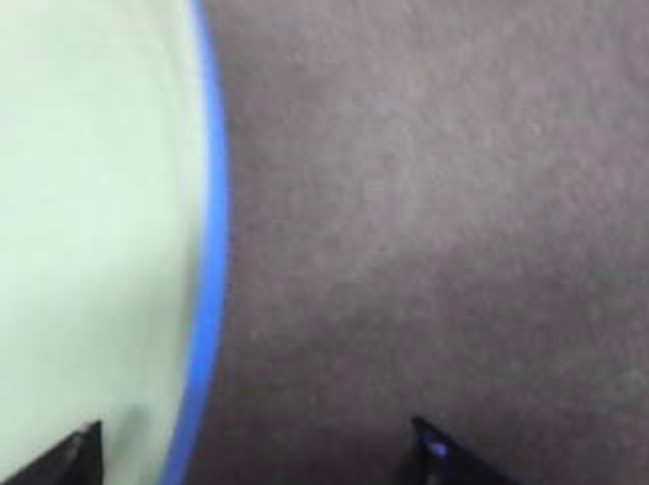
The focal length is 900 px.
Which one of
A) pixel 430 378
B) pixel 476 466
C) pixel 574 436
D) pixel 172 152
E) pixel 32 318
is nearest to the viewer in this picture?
pixel 476 466

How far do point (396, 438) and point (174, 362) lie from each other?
0.147 meters

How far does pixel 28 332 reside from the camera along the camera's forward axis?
6.56 inches

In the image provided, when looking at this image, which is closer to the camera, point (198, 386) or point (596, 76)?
point (198, 386)

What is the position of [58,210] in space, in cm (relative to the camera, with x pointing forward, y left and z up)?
(16.8, 5.0, 0.6)

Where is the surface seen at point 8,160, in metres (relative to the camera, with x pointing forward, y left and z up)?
(0.179, 0.063, 0.017)

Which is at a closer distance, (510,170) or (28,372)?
(28,372)

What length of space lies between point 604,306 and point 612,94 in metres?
0.056

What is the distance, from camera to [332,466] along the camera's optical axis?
0.912ft

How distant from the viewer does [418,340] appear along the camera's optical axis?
0.268 metres

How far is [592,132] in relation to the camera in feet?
0.817

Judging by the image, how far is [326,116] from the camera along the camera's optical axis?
0.966 feet

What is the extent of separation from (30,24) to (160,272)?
67 mm

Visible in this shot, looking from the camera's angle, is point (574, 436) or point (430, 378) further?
point (430, 378)

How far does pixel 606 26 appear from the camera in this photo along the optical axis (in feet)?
0.822

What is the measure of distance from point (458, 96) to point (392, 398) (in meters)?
0.091

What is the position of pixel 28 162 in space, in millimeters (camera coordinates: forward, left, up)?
(175, 58, 16)

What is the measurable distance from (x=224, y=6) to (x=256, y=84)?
0.034 m

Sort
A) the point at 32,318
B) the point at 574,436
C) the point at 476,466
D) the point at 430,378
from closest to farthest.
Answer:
the point at 476,466, the point at 32,318, the point at 574,436, the point at 430,378

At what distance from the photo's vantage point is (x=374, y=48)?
28.8 centimetres

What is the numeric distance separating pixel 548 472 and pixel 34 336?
144 millimetres

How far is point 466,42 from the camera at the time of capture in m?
0.272

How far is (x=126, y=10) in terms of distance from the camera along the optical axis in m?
0.160
